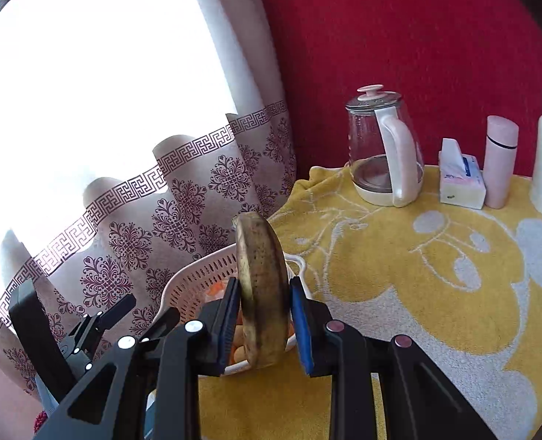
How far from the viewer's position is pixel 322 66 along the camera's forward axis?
694 mm

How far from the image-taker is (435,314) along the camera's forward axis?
19.4 cm

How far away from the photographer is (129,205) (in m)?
0.45

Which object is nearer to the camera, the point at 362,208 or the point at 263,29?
the point at 362,208

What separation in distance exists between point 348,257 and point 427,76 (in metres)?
0.67

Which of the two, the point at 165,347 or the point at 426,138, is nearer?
the point at 165,347

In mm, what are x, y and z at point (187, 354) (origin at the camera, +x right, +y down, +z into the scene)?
(-27, 44, 61)

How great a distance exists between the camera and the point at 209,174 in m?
0.62

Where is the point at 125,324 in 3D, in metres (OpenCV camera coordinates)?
(-0.321, 0.231, 0.387)

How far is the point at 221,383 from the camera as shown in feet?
0.66

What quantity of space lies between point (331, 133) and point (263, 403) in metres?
0.86

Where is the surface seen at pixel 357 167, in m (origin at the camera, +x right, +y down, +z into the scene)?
(0.161, -0.098, 0.392)

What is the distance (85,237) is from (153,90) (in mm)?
409

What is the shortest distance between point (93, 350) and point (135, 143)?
0.42m

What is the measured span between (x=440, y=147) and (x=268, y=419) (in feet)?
2.71

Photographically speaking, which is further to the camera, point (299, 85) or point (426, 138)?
point (299, 85)

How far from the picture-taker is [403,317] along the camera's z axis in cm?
21.1

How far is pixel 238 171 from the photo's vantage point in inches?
24.91

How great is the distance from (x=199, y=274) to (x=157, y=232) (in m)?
0.26

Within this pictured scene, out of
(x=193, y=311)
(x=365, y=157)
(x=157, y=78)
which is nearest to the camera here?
(x=193, y=311)

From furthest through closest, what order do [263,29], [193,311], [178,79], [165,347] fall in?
[263,29]
[178,79]
[193,311]
[165,347]

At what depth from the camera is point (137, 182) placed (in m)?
0.42

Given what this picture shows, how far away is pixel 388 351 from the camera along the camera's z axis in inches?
2.50
